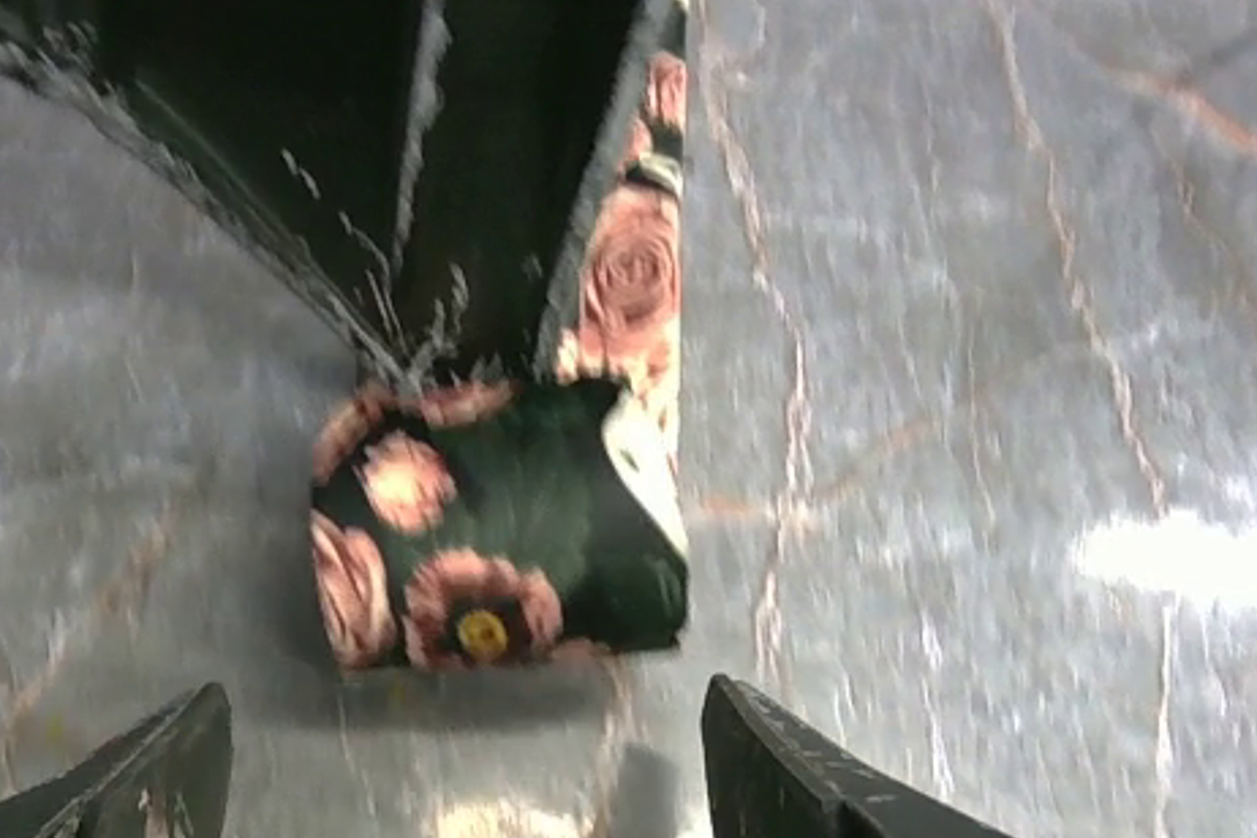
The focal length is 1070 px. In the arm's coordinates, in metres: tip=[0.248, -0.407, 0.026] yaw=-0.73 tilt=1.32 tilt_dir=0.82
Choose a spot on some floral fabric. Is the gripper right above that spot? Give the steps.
Floral fabric: pixel (499, 526)
Spot straight below the gripper: (460, 742)
Offset right in the picture ≈ 0.002 m
Offset up in the picture ≈ 0.018 m
Picture right, in the arm's axes = (cos(yaw), sin(yaw)) = (cos(-0.73), sin(-0.73)) = (0.745, -0.667)
Picture up, in the arm's axes = (-sin(yaw), cos(yaw)) = (0.667, 0.745)
Move = offset right × picture right + offset up × picture up = 0.002 × (0.745, -0.667) + 0.018 × (0.667, 0.745) = (0.013, 0.012) m
New position = tip + move = (0.248, -0.407) + (0.013, 0.012) = (0.261, -0.395) m
Length of the move = √(0.013² + 0.012²) = 0.018 m
Lined up (within 0.02 m)? 0.018 < 0.02, so yes
